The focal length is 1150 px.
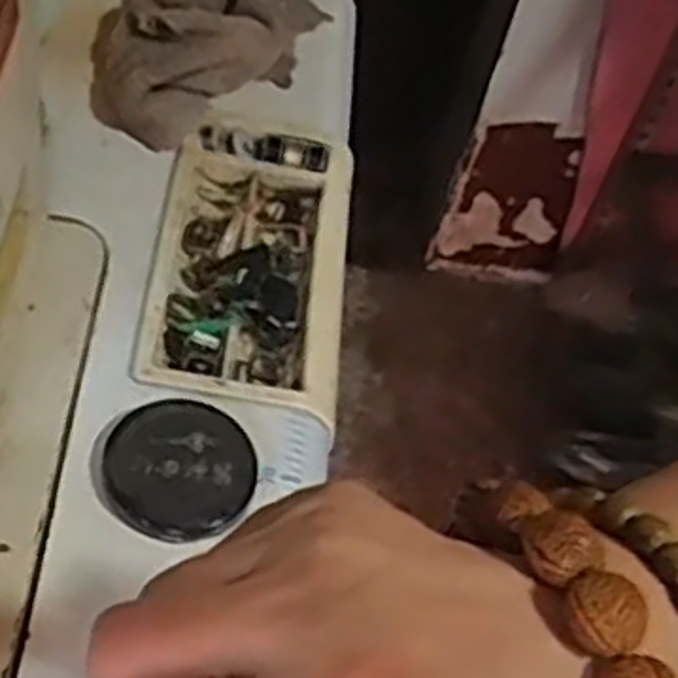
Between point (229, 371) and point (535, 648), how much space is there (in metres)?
0.30

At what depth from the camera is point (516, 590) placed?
0.873 feet

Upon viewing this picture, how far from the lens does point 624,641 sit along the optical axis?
25.5cm

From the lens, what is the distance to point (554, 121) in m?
1.42

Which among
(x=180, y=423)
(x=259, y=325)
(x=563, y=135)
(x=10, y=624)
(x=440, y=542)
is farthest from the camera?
(x=563, y=135)

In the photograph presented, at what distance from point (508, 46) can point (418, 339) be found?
1.236 feet

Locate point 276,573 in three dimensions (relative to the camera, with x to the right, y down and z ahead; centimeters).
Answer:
(-1.3, 5.0, 24.2)

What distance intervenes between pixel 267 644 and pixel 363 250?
143.7 cm

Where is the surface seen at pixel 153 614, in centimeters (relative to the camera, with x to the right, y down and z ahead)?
(-3.9, 5.9, 24.0)

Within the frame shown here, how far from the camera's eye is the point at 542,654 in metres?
0.26

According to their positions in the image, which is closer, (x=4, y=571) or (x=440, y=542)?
(x=440, y=542)

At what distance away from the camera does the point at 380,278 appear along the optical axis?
1615mm

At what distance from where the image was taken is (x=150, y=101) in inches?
23.66

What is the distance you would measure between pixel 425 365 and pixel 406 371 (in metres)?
0.03

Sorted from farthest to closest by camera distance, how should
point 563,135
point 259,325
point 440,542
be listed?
point 563,135 → point 259,325 → point 440,542

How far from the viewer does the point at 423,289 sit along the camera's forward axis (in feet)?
5.25

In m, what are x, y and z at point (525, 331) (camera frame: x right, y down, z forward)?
(0.233, -0.008, 1.498)

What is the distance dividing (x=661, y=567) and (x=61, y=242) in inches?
14.07

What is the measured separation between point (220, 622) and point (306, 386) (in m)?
0.30

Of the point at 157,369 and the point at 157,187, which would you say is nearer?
the point at 157,369

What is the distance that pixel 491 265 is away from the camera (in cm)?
158.2

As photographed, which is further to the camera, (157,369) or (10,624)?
(157,369)

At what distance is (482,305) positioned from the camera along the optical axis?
5.122 feet
